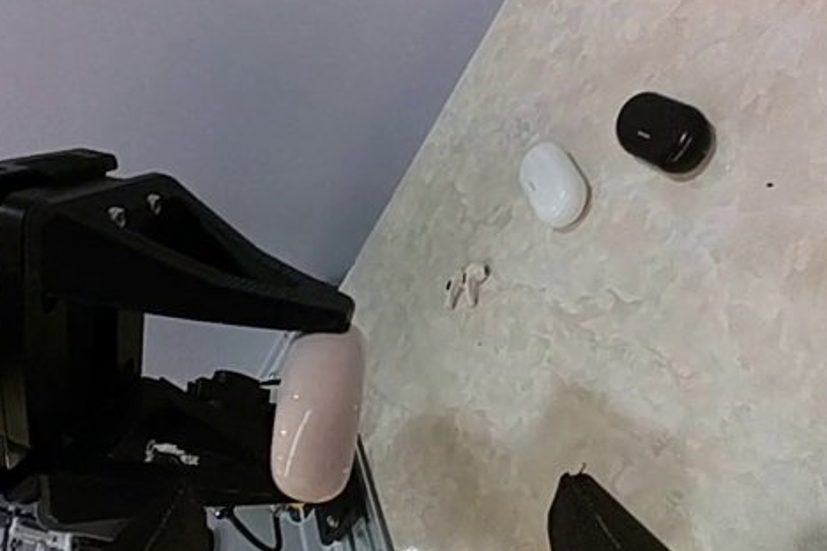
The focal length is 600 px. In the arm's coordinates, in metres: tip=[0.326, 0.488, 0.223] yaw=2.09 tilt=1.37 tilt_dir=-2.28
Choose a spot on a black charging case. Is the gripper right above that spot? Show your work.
Black charging case: at (661, 129)
Spot straight below the gripper: (825, 508)
Offset right in the picture: about 0.002 m
Offset up in the picture: about 0.206 m
Picture right, in the arm's axes = (cos(yaw), sin(yaw)) = (cos(2.09), sin(2.09)) = (-0.496, 0.868)
Picture up, in the arm's axes = (-sin(yaw), cos(yaw)) = (-0.868, -0.496)
Move = offset right * picture right + offset up * picture up = 0.002 * (-0.496, 0.868) + 0.206 * (-0.868, -0.496) = (-0.180, -0.100) m
Goal = tip + move = (0.326, 0.488) + (-0.180, -0.100) = (0.146, 0.388) m
Length of the move = sqrt((-0.180)^2 + (-0.100)^2) = 0.206 m
Lined up (within 0.02 m)? 0.206 >= 0.02, so no
